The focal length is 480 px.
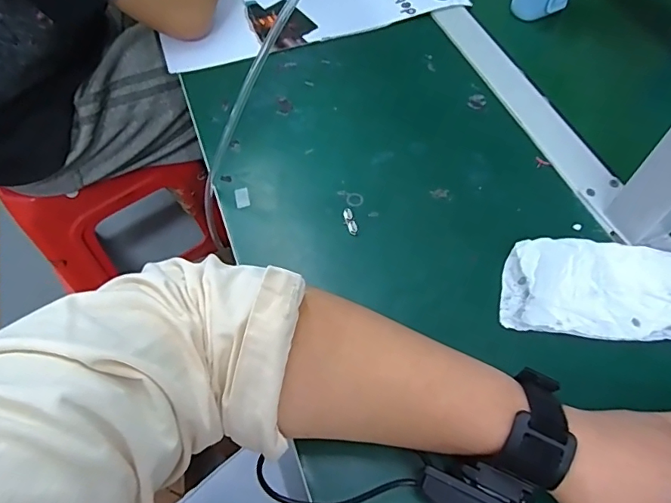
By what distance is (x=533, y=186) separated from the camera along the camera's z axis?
42.2 centimetres

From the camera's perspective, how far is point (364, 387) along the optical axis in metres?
0.271

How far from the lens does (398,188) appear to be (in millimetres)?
424

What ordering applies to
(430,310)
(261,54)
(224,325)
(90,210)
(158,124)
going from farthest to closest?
(90,210), (158,124), (261,54), (430,310), (224,325)

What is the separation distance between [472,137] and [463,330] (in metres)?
0.200

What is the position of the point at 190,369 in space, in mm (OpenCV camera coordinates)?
(-77, 63, 255)

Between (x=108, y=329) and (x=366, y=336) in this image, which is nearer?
(x=108, y=329)

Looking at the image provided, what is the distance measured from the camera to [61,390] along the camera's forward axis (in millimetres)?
188

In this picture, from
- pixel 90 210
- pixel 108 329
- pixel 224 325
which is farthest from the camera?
pixel 90 210

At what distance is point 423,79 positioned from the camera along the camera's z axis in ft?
1.650

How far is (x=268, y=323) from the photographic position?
0.831ft

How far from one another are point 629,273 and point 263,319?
0.953ft

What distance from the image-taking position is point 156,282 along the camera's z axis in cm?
27.5

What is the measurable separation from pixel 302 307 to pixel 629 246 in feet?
0.898

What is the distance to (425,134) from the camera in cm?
46.0

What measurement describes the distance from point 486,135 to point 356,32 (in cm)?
20.1

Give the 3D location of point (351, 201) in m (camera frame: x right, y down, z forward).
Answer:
(0.014, -0.044, 0.416)

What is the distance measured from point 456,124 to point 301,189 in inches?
6.69

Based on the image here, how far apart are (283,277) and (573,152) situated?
327mm

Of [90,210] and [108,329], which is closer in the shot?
[108,329]

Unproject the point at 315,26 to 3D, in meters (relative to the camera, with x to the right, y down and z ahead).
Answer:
(-0.023, -0.257, 0.544)

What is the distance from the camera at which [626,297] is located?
36.1 centimetres

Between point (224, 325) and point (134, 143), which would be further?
point (134, 143)
